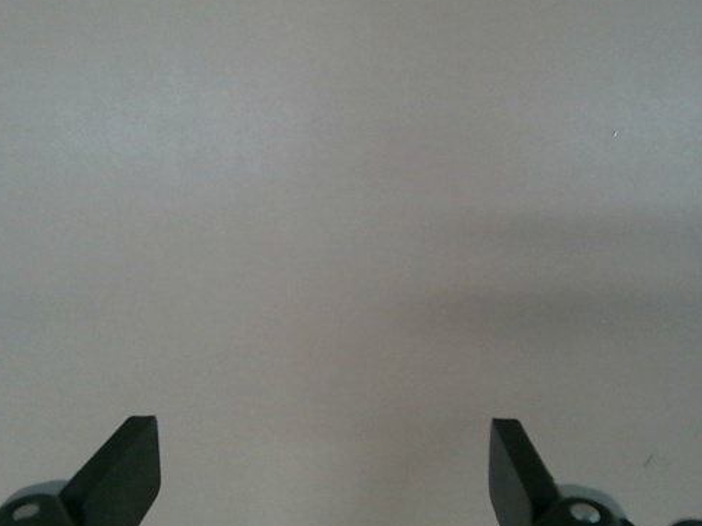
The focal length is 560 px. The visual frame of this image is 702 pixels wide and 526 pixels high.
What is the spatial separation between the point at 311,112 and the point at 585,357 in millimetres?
410

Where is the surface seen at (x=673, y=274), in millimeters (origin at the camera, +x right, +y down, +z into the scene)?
(360, 13, 619)

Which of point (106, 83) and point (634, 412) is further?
point (634, 412)

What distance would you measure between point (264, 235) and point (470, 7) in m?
0.328

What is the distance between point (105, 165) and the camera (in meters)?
0.612

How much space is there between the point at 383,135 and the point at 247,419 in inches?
14.06

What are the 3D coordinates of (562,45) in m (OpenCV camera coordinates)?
(0.224, -0.231, 0.582)

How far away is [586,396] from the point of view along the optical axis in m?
0.643

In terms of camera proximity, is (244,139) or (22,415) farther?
(22,415)

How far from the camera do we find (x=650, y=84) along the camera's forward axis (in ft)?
1.925

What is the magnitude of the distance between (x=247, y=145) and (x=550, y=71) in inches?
13.16

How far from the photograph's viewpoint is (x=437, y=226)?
61.3 cm

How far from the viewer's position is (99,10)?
58.7 centimetres

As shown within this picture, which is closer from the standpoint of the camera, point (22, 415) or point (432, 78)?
point (432, 78)

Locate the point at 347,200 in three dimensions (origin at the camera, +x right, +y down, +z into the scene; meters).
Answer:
(-0.004, -0.068, 0.611)

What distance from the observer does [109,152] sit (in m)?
0.610

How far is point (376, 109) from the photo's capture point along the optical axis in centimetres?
59.5

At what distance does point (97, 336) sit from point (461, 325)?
0.412 m

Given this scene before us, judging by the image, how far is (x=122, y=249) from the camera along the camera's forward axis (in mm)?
627

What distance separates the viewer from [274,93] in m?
0.596

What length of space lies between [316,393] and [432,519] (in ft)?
0.676
